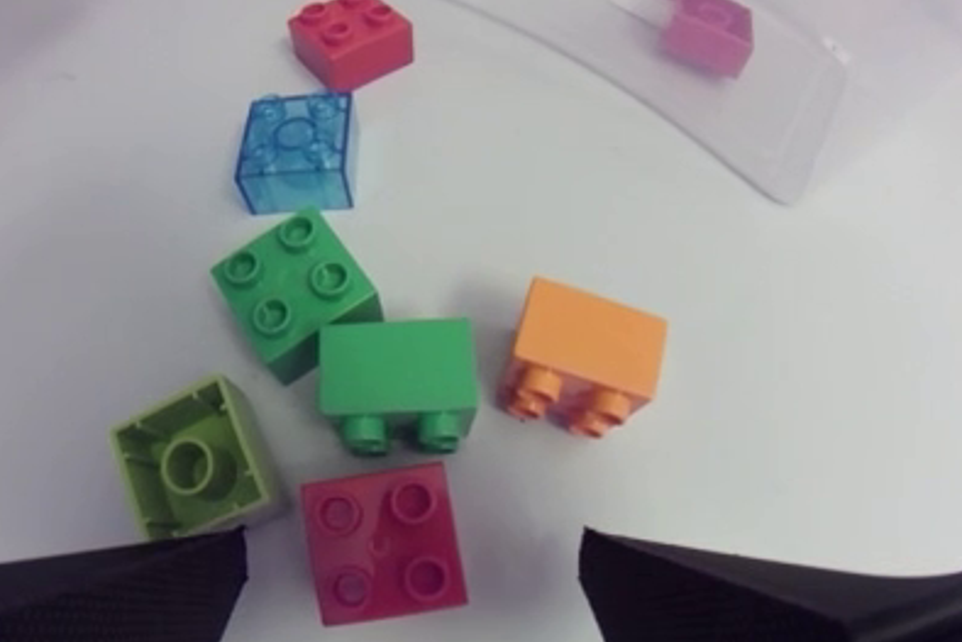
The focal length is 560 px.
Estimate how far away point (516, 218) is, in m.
0.15
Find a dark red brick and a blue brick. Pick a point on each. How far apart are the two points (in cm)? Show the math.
Dark red brick: at (384, 540), depth ≈ 11.3 cm
Blue brick: at (301, 150), depth ≈ 13.9 cm
Difference across the image ≈ 10.1 cm
Depth difference = 13.9 − 11.3 = 2.6 cm
Straight-line distance = √(difference across the image² + depth difference²) = √(10.1² + 2.6²) = 10.4 cm
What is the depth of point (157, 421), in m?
0.12
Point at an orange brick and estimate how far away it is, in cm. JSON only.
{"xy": [589, 357], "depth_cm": 11.0}
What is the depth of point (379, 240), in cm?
15.2
